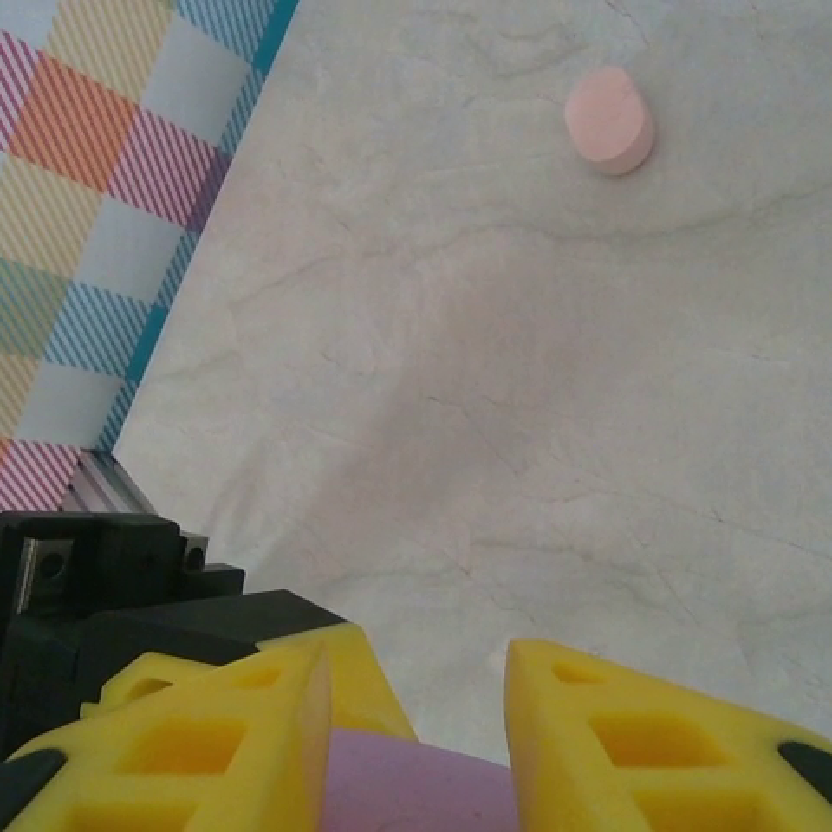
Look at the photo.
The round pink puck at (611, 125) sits fourteen inches from the gripper's fingertips.
